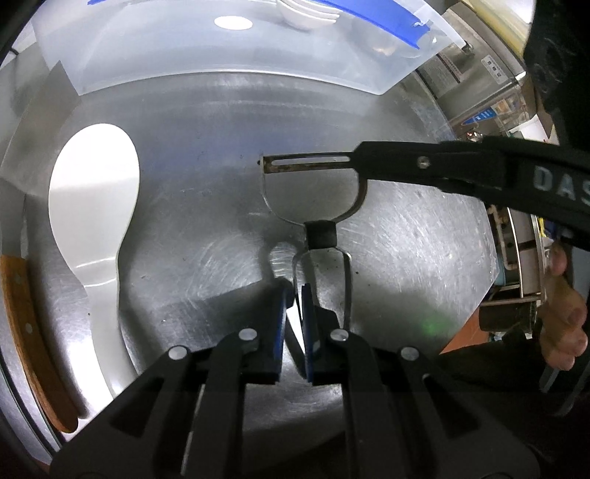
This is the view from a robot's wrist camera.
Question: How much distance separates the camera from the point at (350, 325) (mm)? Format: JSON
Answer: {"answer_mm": 156}

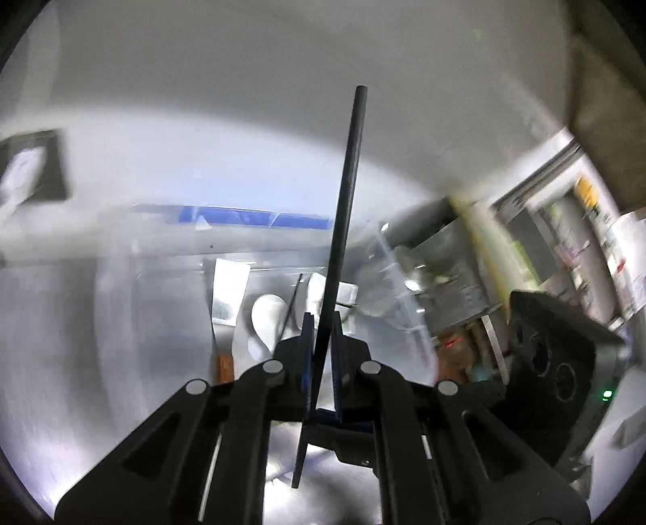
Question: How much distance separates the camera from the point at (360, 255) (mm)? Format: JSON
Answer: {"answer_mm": 521}

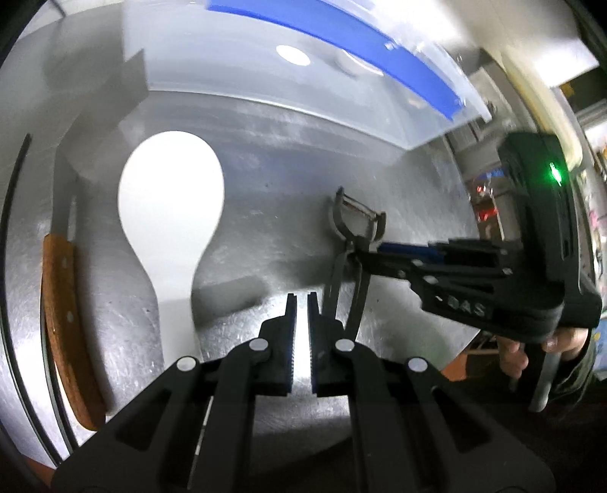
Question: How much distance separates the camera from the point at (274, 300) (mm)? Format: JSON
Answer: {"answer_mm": 162}

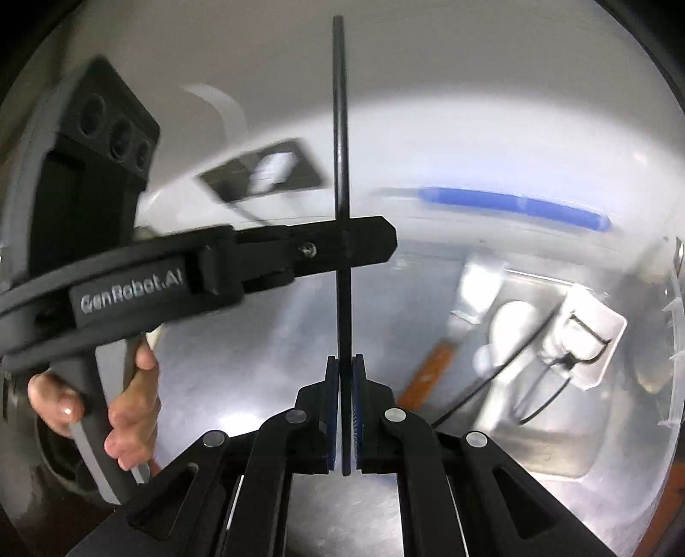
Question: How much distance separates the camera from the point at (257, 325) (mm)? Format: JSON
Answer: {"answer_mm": 326}

